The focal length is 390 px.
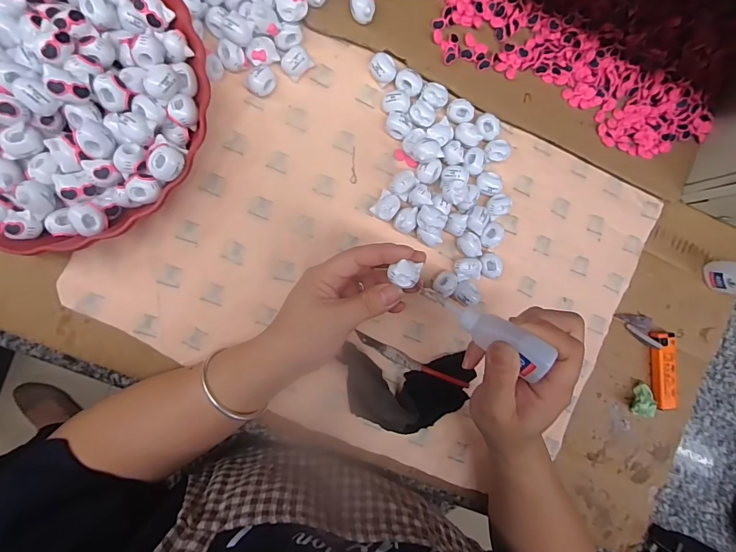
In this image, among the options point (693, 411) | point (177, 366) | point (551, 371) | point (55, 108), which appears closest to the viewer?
point (551, 371)

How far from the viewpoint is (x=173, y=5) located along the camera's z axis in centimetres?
29.9

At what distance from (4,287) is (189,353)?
5.94 inches

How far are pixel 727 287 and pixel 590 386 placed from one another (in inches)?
6.72

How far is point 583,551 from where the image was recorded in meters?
0.342

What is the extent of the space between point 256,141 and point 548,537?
416mm

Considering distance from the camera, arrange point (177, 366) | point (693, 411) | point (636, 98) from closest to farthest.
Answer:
1. point (177, 366)
2. point (636, 98)
3. point (693, 411)

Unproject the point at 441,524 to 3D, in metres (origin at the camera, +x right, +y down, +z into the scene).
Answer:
(0.059, 0.199, 0.316)

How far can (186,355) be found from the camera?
13.56 inches

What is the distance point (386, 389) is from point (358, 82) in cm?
28.7

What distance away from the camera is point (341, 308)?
0.281 m

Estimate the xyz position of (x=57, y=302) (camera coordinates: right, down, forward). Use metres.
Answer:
(-0.255, 0.022, 0.324)

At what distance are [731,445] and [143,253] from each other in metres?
0.631

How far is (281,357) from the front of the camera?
0.281m

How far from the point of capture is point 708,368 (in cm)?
42.8

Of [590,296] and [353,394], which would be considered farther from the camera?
[590,296]

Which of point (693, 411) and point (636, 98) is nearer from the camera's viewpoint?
point (636, 98)

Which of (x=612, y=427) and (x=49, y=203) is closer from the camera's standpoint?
(x=49, y=203)

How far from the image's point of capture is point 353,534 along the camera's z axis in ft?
0.918

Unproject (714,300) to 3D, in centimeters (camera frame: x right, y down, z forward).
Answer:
(37.4, 2.7, 42.6)

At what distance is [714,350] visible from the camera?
0.425 metres

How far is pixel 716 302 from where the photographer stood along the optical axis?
16.79 inches

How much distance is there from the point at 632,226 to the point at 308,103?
34.7 cm
